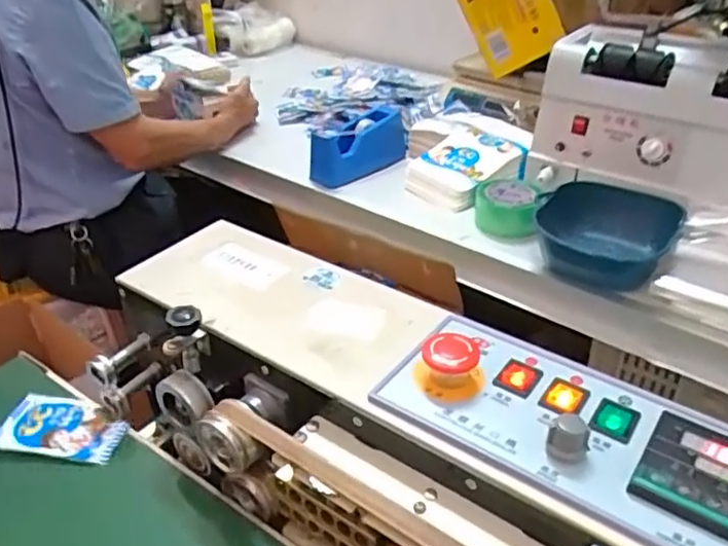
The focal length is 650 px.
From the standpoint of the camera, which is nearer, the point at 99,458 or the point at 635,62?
the point at 99,458

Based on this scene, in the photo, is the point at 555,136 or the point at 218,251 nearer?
the point at 218,251

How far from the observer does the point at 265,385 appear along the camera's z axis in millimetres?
491

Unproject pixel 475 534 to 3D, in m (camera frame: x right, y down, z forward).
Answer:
(0.067, 0.157, 0.390)

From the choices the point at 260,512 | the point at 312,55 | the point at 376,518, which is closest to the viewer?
the point at 376,518

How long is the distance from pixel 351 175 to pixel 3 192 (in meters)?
0.64

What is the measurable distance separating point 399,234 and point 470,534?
0.76m

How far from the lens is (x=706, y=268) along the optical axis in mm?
890

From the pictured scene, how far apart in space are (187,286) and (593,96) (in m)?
0.79

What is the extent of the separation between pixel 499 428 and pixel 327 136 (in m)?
0.96

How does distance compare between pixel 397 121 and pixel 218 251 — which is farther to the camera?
pixel 397 121

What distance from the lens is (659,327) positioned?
34.40 inches

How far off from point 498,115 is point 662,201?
50.9 centimetres

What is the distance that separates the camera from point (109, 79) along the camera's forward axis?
3.451 ft

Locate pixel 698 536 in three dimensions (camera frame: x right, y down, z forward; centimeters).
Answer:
(18.1, 14.3, 35.3)

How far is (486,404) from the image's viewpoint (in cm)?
43.7

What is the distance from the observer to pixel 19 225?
1186mm

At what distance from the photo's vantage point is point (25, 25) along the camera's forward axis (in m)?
0.96

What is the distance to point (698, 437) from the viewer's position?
401 millimetres

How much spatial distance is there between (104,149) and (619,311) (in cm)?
90.3

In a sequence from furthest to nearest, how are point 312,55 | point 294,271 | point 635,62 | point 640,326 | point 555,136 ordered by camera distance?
point 312,55 → point 555,136 → point 635,62 → point 640,326 → point 294,271

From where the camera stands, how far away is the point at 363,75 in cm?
163.8

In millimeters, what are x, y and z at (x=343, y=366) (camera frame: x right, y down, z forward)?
(-15, 68, 473)
